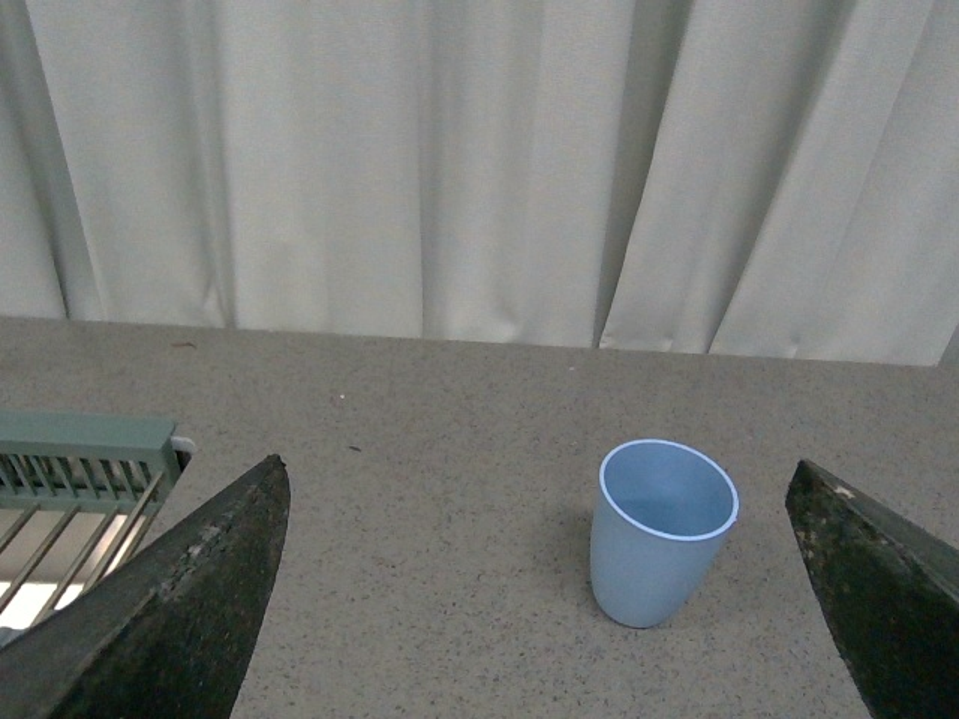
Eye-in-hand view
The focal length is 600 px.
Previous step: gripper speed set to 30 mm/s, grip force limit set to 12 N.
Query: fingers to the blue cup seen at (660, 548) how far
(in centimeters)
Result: 24.7cm
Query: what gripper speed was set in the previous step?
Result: 30 mm/s
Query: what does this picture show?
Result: A light blue cup on a speckled surface in front of a pale curtain, with a green rack at the left and dark gripper fingers at the lower edges.
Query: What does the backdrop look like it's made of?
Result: It looks like fabric.
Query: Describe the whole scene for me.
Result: An empty light blue cup stands upright on a speckled grey-brown surface, with a pale grey curtain behind it. At the left edge there is a green slatted rack with metal rods. Two dark gripper fingers come in from the lower left and lower right.
